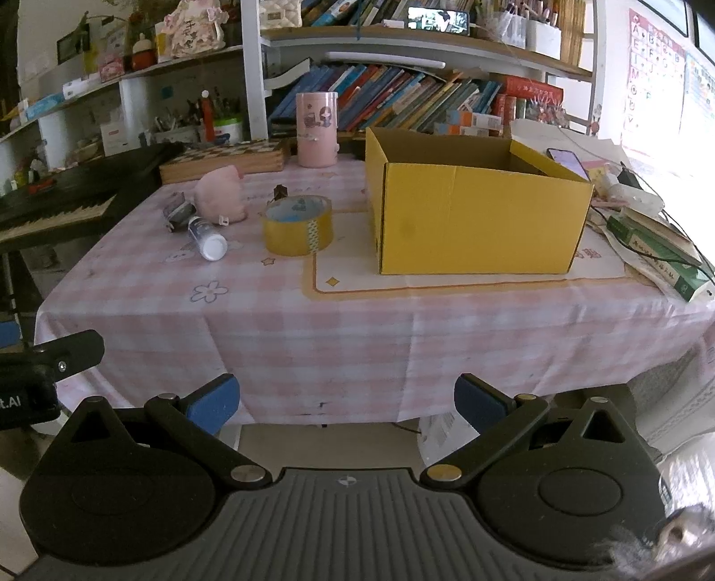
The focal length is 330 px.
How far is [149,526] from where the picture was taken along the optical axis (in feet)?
0.122

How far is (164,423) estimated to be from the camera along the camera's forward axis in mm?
72

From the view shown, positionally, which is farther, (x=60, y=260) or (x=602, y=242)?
(x=60, y=260)

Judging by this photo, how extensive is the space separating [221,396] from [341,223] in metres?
0.357

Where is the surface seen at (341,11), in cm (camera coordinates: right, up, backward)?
(-0.8, 70.2, -60.0)

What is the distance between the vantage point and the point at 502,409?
0.292ft

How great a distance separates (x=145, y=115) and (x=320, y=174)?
685 mm

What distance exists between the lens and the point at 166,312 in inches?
11.76

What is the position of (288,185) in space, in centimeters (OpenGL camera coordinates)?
(-10.2, 20.1, -57.7)

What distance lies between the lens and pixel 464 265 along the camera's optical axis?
33.1cm

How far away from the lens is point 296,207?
1.341 ft

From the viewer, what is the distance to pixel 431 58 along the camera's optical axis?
73.8 centimetres

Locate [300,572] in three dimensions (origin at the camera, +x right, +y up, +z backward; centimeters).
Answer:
(-0.6, -3.8, -3.4)

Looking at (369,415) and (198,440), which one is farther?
(369,415)

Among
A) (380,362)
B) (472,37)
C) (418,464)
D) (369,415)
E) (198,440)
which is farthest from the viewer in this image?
(418,464)

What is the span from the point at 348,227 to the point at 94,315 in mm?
334

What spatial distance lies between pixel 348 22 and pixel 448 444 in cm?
109.3

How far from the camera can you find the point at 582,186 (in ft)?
0.892

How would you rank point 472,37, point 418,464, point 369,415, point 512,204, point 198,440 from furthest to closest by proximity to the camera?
1. point 418,464
2. point 472,37
3. point 369,415
4. point 512,204
5. point 198,440

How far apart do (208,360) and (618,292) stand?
19.46 inches

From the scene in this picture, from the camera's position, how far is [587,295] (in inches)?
12.26

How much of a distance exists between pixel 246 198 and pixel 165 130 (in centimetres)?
59.1

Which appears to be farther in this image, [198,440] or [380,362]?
[380,362]
